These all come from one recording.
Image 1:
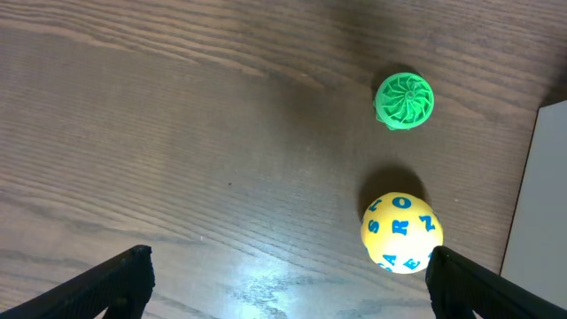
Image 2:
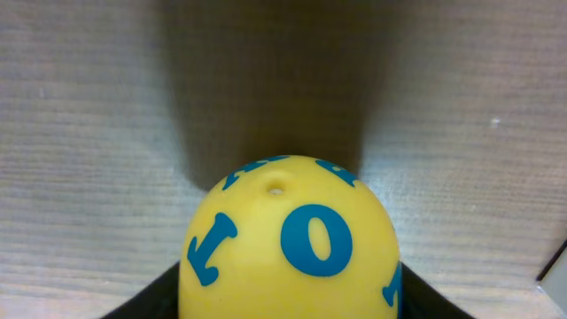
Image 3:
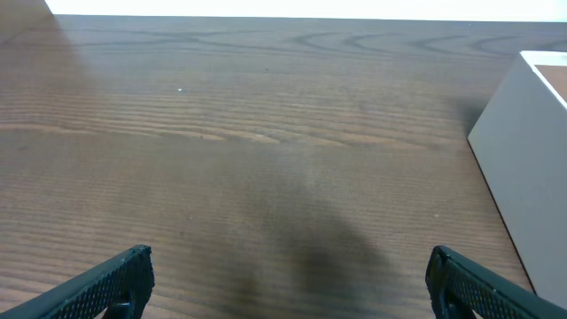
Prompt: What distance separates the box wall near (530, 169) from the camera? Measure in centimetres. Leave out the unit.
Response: 21.8

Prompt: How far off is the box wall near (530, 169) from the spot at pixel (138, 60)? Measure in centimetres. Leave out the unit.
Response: 50.8

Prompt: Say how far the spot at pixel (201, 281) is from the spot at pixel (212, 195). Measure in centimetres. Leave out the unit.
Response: 8.0

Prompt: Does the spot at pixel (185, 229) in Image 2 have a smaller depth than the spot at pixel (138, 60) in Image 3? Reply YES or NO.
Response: YES

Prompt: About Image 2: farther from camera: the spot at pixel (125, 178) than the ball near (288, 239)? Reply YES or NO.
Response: YES

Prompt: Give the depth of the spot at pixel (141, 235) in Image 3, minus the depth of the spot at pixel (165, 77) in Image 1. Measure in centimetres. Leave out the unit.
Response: -6.3

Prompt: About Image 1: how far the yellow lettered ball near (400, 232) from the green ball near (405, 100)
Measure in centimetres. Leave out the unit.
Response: 11.7

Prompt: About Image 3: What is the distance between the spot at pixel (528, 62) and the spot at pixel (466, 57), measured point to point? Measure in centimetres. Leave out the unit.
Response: 24.1

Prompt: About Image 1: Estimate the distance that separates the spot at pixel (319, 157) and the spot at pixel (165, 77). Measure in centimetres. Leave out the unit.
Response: 18.5

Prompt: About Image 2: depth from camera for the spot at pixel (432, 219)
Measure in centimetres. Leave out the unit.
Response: 11.9

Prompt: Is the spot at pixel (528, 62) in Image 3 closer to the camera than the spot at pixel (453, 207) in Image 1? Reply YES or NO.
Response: YES

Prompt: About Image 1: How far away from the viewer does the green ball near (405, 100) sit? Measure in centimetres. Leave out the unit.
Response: 25.6

